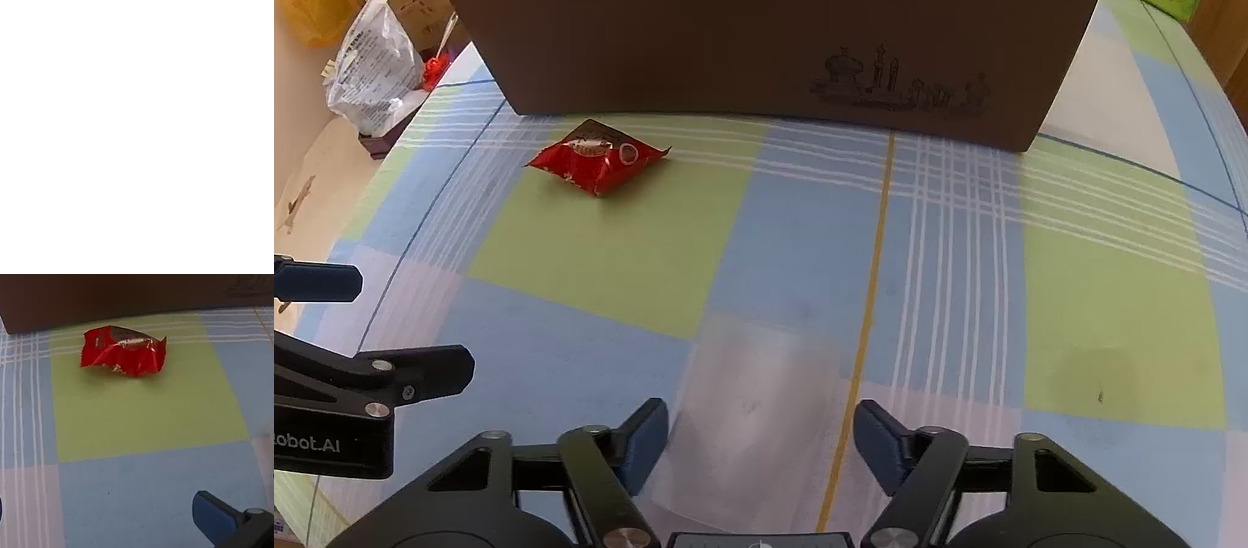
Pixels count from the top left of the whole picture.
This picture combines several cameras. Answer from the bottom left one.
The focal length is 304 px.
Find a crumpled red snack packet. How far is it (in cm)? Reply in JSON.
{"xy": [123, 351], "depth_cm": 22.3}
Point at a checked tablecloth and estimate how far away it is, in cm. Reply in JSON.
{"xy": [144, 425], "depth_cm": 22.3}
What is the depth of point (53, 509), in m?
0.20
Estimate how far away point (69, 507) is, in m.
0.20
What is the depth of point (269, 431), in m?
0.22
